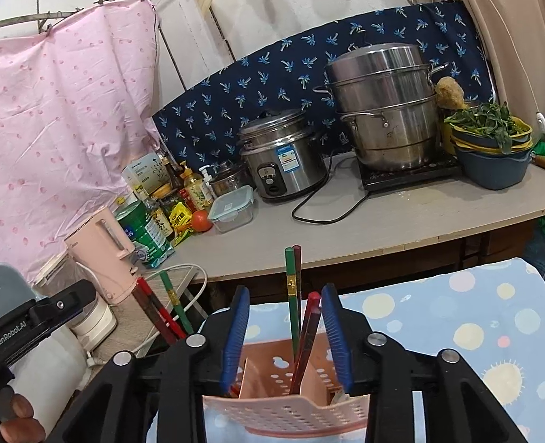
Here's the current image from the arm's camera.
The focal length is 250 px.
Operator: What's the camera depth reading for the surface at (177, 40)? Tell me briefly.
Robot: The camera is 913 millimeters from the surface at (177, 40).
Operator: How much farther into the scene does the surface at (378, 206) lie than the surface at (250, 410)? Tell me briefly.
Robot: The gap is 375 millimeters.
Operator: Length of the straight line joining the surface at (177, 40) and the surface at (378, 206)? Tell me briefly.
Robot: They're about 1158 millimeters apart.
